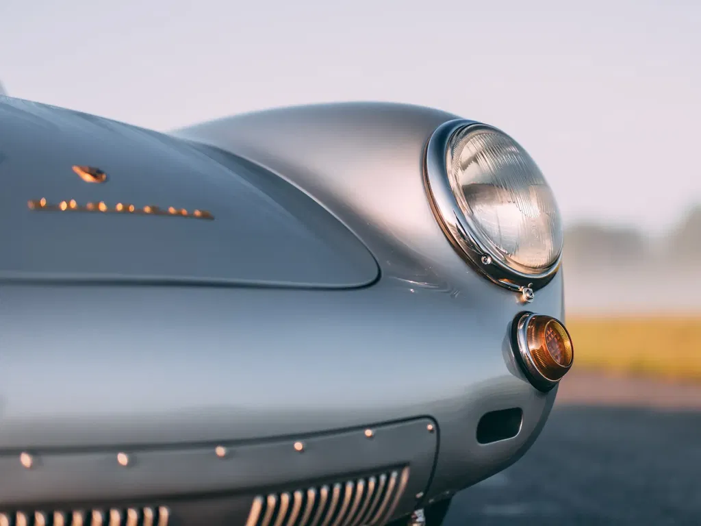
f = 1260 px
**i need the depth for the turn signal lamp located at (x=543, y=349)
Tell me briefly.**
Estimated at 1.27 meters.

**Can you tell me whether the chrome headlight ring located at (x=470, y=227) or the point at (x=219, y=416) is closer to the camera? Answer in a sentence.**
The point at (x=219, y=416) sits closer.

**What depth does the camera see the headlight glass lens located at (x=504, y=198) at? Answer in a sentence.**
It's about 1.33 meters away.

